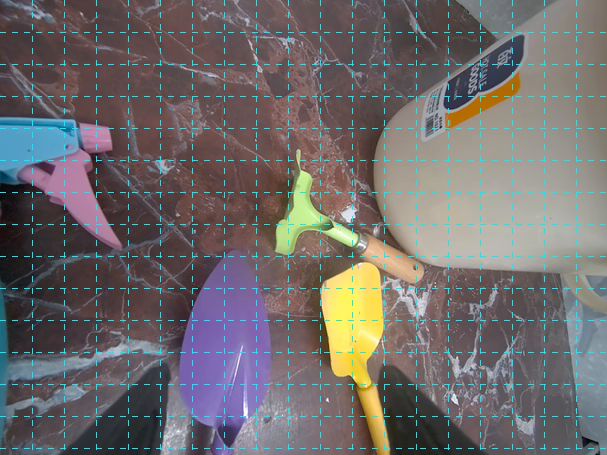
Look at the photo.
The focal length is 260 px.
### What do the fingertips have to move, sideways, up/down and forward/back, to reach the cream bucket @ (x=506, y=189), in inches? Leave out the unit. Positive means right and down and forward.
(+6.0, -1.3, +4.0)

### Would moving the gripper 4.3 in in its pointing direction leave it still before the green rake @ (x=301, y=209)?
yes

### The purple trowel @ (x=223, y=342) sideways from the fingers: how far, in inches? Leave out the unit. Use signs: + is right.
-1.2

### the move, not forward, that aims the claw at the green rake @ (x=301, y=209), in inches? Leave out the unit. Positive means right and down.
(+1.0, -0.2)

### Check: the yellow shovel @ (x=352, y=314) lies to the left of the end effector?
no

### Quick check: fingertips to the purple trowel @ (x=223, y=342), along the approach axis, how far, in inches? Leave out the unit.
2.1

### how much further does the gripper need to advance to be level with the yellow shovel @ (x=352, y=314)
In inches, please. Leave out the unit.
4.6

